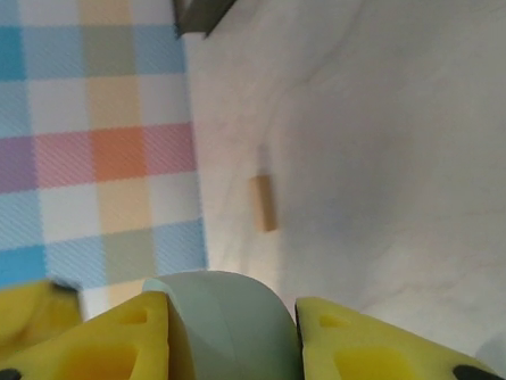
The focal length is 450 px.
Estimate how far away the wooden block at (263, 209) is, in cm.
45.8
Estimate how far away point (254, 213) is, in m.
0.49
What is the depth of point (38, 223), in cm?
71.1
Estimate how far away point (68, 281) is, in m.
0.72
